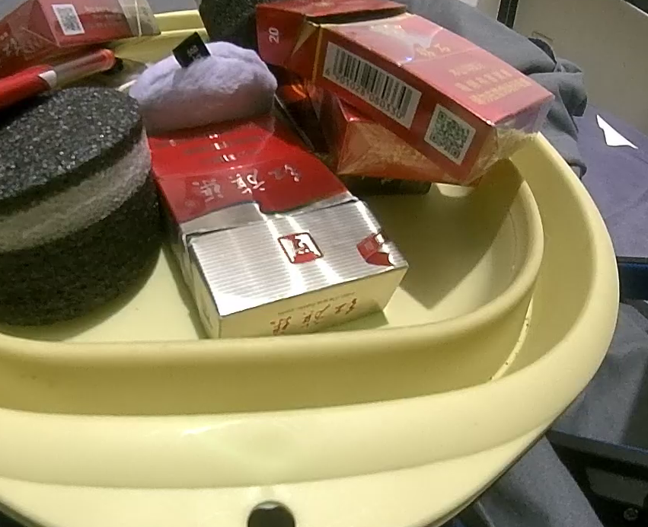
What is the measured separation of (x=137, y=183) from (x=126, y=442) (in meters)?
0.080

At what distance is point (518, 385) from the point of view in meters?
0.087

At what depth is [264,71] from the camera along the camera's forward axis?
166 millimetres

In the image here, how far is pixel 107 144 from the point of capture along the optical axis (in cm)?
11.0

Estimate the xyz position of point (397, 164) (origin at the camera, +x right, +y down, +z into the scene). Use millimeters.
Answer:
(25, -33, 154)

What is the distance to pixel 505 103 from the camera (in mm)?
131

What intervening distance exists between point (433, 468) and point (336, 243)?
0.074 metres

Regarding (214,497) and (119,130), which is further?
(119,130)

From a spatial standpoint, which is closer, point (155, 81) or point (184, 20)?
point (155, 81)

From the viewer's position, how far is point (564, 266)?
140mm

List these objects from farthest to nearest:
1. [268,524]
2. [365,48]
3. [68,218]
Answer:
[365,48], [68,218], [268,524]

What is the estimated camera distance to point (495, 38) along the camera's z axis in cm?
27.9

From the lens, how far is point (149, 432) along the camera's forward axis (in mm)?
68

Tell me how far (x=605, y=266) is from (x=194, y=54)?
0.497 ft

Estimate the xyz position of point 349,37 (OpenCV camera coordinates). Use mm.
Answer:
(11, -72, 138)

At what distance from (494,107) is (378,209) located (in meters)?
0.069

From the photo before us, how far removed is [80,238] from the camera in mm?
113

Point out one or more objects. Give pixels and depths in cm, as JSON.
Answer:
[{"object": "red pen", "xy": [11, 91], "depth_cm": 11.1}, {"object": "silver-and-red cigarette pack", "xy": [285, 259], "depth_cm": 12.8}, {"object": "black foam disc", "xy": [41, 213], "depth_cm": 10.0}, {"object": "red pack", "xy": [422, 84], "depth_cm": 12.8}, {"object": "pale yellow basin", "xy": [148, 434], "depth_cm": 6.7}]
